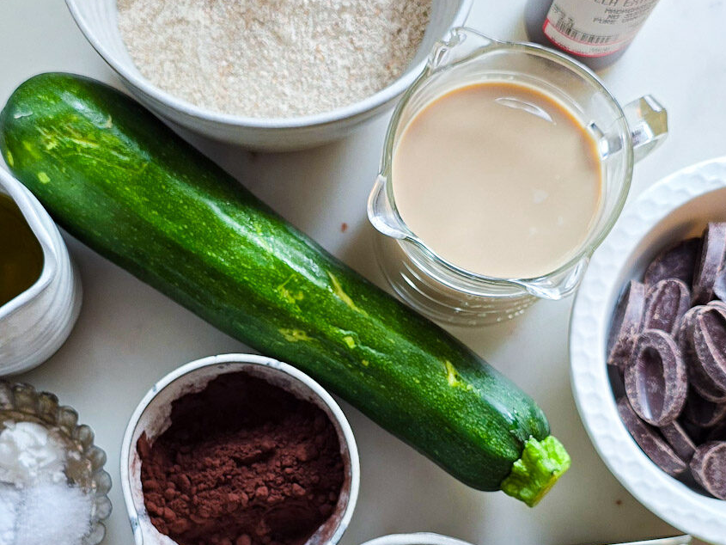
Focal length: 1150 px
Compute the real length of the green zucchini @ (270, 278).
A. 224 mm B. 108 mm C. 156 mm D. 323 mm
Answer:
A
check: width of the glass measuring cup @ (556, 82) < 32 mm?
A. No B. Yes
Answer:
A
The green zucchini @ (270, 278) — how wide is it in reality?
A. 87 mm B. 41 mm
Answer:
B
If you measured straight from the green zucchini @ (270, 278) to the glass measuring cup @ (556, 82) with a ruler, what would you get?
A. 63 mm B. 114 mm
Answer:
B
